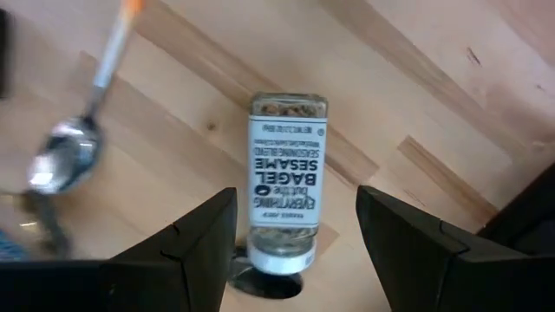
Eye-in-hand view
Query: Grasp planning: width of the seasoning jar seen at (x=286, y=186) in millimetres? Reply in plain English.
Result: Something like 41 mm.
Query: Estimate the camera's range to the seasoning jar seen at (x=286, y=186). Answer in millimetres. Reply in plain English.
Result: I'd estimate 159 mm.
